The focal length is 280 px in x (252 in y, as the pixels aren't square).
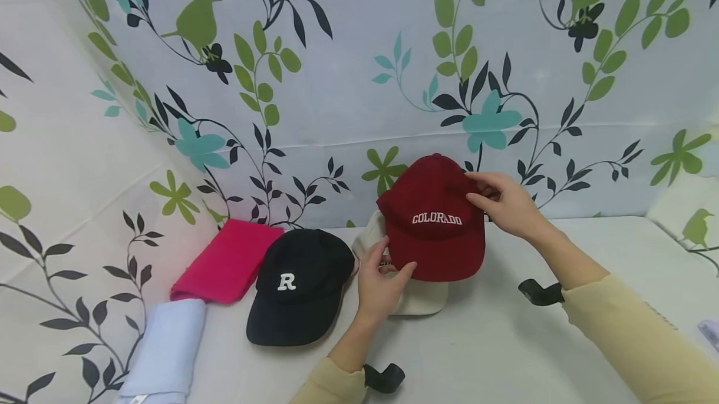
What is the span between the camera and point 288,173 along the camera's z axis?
0.619m

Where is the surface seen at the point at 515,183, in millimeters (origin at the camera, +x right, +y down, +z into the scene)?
(221, -29, 395)

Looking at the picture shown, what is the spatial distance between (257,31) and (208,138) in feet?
0.814

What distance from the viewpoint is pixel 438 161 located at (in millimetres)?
466

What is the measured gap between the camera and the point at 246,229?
71.6 cm

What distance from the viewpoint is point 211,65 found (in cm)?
48.3

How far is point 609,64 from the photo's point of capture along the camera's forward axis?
1.459 ft

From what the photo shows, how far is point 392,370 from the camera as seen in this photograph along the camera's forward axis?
385 mm

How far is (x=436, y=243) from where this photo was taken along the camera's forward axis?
44.6cm

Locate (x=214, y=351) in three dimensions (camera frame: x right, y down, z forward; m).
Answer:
(-0.242, 0.277, 0.479)

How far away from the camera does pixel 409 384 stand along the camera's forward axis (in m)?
0.411

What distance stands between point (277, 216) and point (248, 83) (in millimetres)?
343

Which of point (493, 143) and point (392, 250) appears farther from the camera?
point (493, 143)

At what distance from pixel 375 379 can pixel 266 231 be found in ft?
1.509

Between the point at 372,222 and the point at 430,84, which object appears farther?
the point at 372,222

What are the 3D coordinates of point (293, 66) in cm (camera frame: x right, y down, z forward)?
(-10.8, -24.9, 47.5)

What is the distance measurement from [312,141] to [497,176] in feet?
1.142

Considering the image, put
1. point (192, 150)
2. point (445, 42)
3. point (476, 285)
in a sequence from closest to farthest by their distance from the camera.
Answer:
point (445, 42)
point (476, 285)
point (192, 150)

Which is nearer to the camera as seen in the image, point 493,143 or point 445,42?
point 445,42

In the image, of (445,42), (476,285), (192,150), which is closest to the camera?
(445,42)

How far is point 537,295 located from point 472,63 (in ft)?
1.338

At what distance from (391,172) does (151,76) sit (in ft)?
1.533

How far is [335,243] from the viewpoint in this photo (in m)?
0.580
